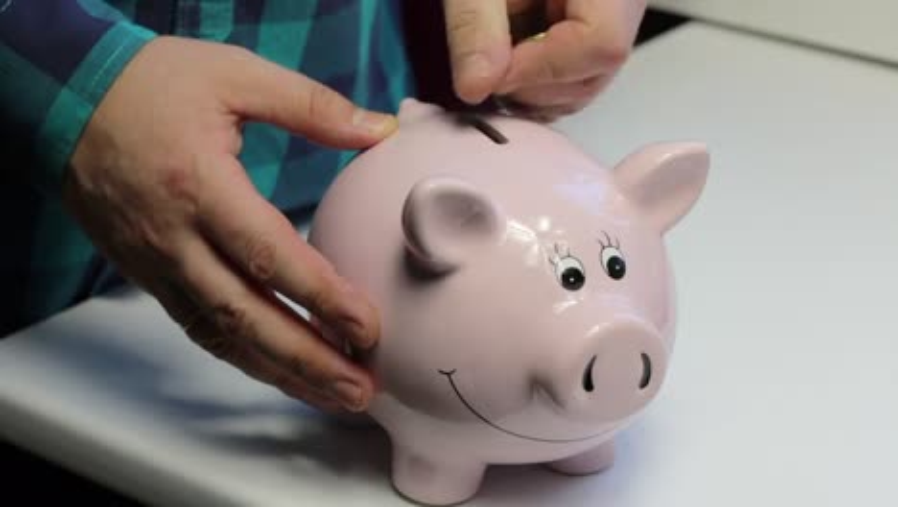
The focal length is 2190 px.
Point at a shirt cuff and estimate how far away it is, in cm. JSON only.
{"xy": [83, 100], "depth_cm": 86.6}
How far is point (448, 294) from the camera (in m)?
0.807
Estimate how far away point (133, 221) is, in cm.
84.7
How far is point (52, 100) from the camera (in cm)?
87.7
